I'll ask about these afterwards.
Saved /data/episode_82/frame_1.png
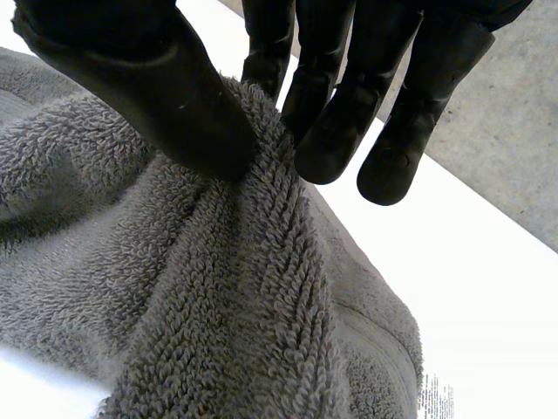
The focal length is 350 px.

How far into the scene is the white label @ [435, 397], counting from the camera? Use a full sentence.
Relative to the camera, the white label @ [435, 397] sits at a depth of 26.8 cm.
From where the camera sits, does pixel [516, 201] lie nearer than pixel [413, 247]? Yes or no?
no
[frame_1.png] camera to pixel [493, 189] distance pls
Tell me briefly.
Pixel [493, 189] is at a depth of 56.2 cm.
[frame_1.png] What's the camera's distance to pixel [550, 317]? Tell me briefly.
Along the camera's viewing axis, pixel [550, 317] is 39.0 cm out.
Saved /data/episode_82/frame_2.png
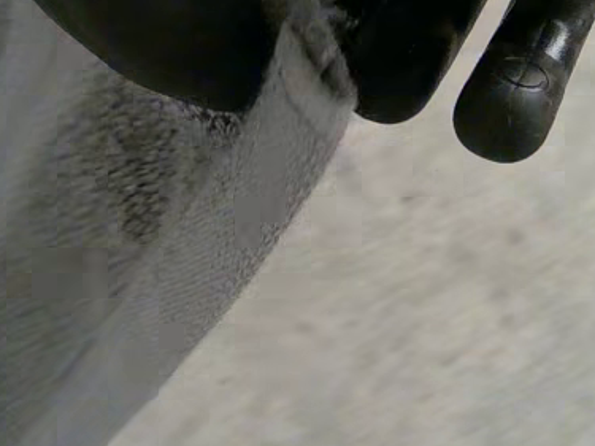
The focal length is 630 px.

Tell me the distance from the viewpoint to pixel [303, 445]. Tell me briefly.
Pixel [303, 445] lies at roughly 55.6 cm from the camera.
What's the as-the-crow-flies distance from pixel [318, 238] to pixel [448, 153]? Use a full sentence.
A straight line from pixel [318, 238] to pixel [448, 153] would be 14.5 cm long.
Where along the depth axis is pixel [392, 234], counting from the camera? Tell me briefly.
The camera is separated from pixel [392, 234] by 57.1 cm.
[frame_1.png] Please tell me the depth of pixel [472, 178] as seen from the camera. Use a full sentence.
As far as I can tell, pixel [472, 178] is 57.6 cm from the camera.
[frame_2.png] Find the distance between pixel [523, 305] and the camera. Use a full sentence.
Relative to the camera, pixel [523, 305] sits at a depth of 57.5 cm.
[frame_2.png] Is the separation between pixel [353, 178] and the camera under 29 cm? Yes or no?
no
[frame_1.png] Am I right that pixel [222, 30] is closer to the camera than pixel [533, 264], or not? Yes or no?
no
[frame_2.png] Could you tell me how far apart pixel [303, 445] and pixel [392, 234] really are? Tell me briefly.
distance from pixel [303, 445] to pixel [392, 234] is roughly 19.8 cm
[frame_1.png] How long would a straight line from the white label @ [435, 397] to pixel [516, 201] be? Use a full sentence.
The actual distance between the white label @ [435, 397] and pixel [516, 201] is close to 41.3 cm.
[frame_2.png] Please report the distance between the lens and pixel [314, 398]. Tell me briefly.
The z-distance from the camera to pixel [314, 398] is 55.9 cm.
